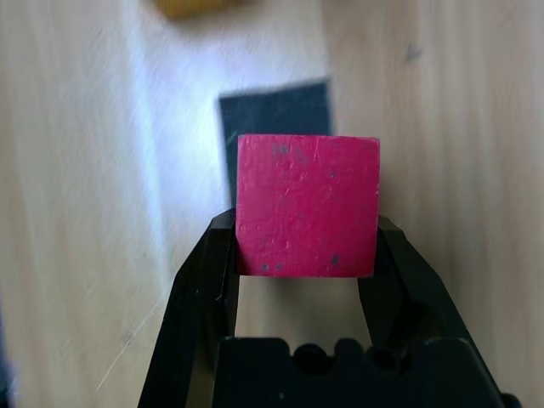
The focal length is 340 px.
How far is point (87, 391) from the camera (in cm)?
16.8
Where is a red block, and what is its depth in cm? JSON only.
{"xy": [308, 206], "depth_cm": 10.0}
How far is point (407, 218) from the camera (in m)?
0.15
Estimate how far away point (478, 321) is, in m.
0.15
